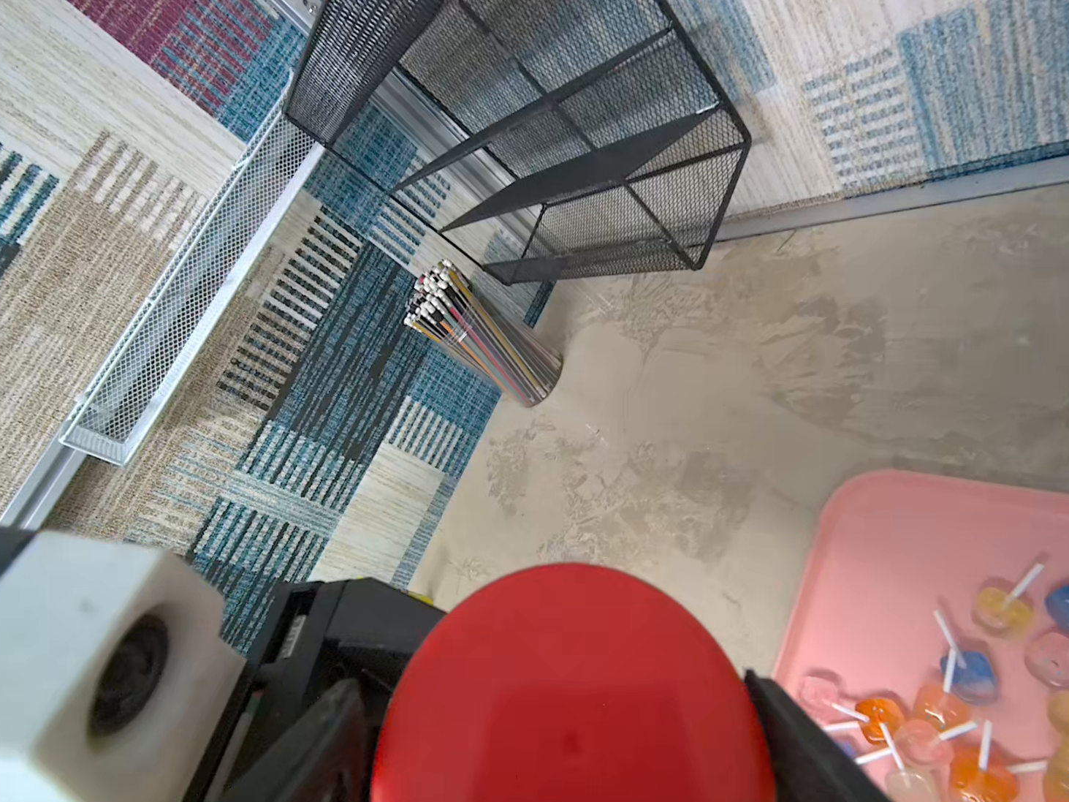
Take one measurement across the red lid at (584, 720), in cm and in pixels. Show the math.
Actual size ≈ 6.3 cm
Edges: (385, 720), (758, 720)
Size in the image = 758 - 385 = 373 px
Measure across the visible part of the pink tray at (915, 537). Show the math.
Actual size ≈ 12.6 cm
Edges: (1007, 758), (1045, 493)
Size in the image = √((1045 - 1007)² + (758 - 493)²) = 268 px
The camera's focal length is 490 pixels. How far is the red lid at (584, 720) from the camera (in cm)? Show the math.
Depth = focal length × actual size / size in the image = 490 × 6.3 / 373 = 8.3 cm
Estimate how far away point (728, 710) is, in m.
0.084
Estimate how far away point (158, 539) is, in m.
0.575
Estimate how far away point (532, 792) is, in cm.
7.7
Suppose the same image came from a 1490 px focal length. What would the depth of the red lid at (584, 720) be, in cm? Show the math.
Depth = focal length × actual size / size in the image = 1490 × 6.3 / 373 = 25.2 cm
